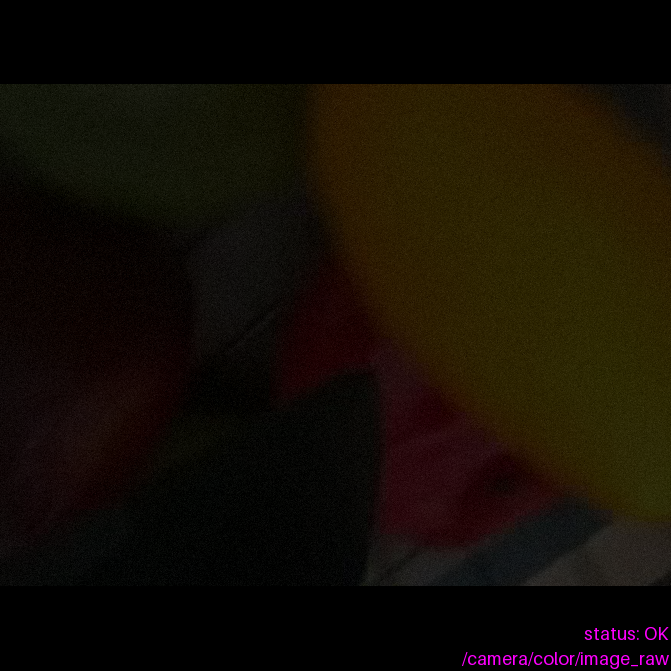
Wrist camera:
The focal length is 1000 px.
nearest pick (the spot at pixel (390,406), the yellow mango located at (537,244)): The yellow mango located at (537,244)
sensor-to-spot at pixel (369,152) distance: 16 centimeters
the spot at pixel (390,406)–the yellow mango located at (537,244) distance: 7 centimeters
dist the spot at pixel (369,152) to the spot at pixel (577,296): 4 centimeters
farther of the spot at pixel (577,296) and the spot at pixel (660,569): The spot at pixel (660,569)
